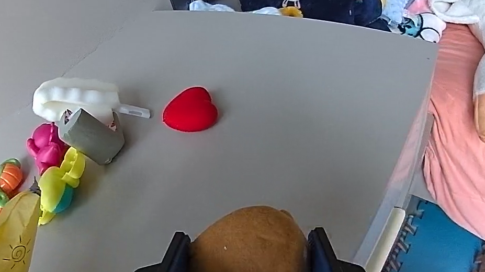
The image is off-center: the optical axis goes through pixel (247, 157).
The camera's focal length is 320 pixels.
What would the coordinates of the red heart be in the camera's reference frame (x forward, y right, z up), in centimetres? 26.6, -4.8, 4.0
